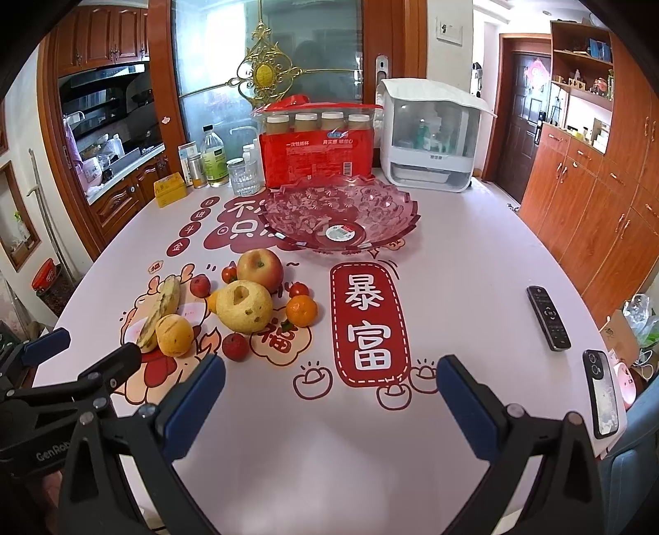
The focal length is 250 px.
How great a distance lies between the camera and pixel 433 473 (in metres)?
0.186

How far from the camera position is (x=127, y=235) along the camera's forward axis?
1.730 ft

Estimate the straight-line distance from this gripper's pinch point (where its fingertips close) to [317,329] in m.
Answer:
0.194

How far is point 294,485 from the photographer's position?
0.610 ft

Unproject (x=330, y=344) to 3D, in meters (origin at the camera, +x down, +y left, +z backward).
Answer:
(0.075, 0.000, -0.306)

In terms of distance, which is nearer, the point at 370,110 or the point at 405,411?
the point at 405,411

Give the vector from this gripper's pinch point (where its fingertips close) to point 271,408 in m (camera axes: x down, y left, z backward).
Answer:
(0.101, 0.066, -0.117)

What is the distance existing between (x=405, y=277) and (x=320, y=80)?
646 millimetres

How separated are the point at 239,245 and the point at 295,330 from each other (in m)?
0.230

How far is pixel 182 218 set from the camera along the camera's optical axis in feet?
1.818

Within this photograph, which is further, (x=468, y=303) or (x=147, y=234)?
(x=147, y=234)

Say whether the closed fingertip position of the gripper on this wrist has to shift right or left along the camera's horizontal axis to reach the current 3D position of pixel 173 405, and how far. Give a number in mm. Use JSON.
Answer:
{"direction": "left", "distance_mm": 58}

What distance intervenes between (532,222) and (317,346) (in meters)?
2.260

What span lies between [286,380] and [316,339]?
2.60 inches

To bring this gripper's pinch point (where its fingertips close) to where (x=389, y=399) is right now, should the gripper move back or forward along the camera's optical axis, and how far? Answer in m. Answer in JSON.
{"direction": "forward", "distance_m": 0.122}

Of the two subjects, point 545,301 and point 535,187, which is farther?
point 535,187

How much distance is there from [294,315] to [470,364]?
0.233m

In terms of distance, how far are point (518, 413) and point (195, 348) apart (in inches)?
13.62

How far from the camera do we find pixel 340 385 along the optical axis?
10.48 inches

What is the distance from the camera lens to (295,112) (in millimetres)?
511

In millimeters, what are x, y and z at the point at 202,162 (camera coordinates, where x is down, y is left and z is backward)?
(-370, 391, -636)

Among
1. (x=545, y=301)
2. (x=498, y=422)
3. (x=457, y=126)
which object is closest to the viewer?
(x=498, y=422)

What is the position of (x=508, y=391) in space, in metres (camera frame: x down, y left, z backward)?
(0.137, -0.225, -0.238)

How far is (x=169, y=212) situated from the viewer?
23.32 inches

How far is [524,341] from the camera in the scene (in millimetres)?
286

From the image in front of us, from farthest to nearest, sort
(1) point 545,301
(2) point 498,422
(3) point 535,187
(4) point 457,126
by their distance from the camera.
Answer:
1. (3) point 535,187
2. (4) point 457,126
3. (1) point 545,301
4. (2) point 498,422

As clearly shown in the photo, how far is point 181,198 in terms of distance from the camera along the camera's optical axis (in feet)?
2.137
